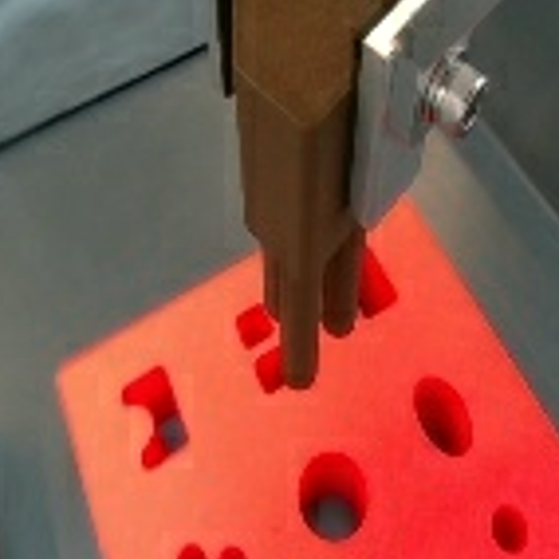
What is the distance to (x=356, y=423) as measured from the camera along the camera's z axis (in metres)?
0.33

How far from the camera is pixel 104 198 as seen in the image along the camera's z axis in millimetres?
469

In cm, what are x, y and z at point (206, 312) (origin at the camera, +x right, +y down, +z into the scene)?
(-4.3, 1.5, 36.3)

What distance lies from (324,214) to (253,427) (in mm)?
211

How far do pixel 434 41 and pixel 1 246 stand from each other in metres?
0.41

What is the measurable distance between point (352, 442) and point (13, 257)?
274mm

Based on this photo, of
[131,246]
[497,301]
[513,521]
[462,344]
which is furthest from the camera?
[131,246]

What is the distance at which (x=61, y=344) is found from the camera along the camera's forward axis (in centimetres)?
41.7

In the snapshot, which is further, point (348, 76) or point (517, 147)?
point (517, 147)

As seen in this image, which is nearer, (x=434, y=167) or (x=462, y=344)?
(x=462, y=344)

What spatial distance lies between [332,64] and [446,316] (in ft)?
0.84

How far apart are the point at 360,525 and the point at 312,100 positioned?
0.857 feet

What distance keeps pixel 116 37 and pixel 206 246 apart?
0.17m

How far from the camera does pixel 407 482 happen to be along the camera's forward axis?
0.32m

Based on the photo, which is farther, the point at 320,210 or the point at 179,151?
the point at 179,151

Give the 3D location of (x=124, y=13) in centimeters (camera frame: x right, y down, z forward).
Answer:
(-13.1, -16.8, 50.9)

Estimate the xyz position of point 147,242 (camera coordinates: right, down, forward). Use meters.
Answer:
(-0.097, -0.021, 0.451)

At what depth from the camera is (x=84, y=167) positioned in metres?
0.48

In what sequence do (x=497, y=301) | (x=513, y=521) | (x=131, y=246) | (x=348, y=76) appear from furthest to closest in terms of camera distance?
(x=131, y=246), (x=497, y=301), (x=513, y=521), (x=348, y=76)

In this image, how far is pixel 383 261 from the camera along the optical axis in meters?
0.38

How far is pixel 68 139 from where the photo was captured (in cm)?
49.7

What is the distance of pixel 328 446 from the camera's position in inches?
12.85

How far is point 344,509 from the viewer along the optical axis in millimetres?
350
